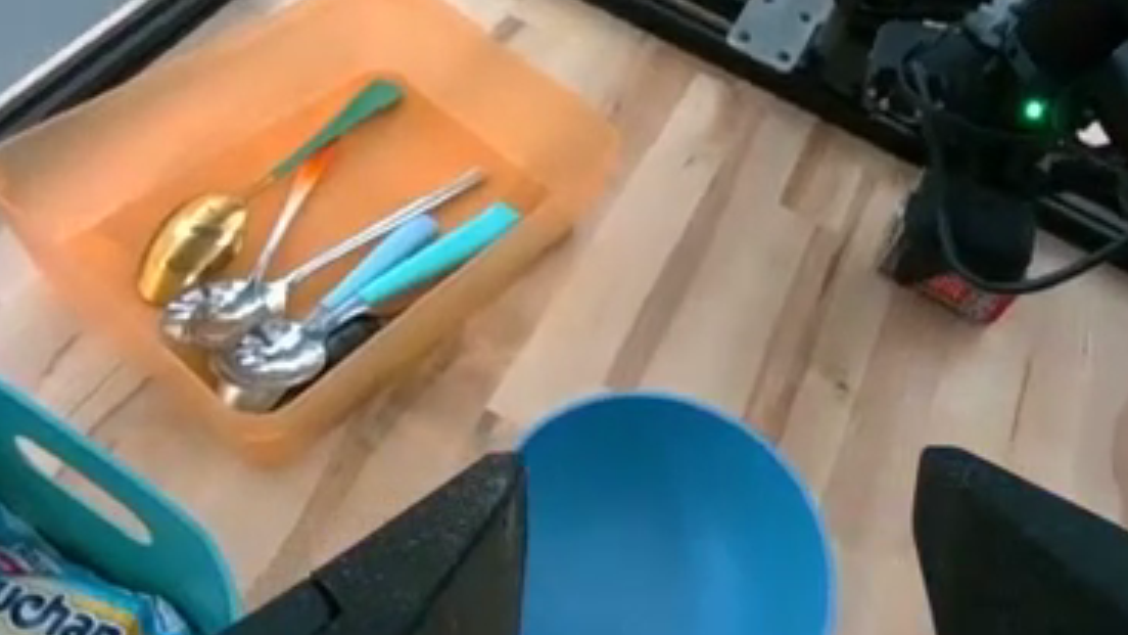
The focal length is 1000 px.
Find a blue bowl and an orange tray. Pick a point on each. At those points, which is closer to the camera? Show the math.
Blue bowl: pixel (678, 562), depth ≈ 46.5 cm
Orange tray: pixel (209, 118), depth ≈ 53.1 cm
Comparison: 46.5 < 53.1
Closer to the camera: blue bowl
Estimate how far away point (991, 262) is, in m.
0.537
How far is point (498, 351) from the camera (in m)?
0.520
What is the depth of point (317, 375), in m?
0.467
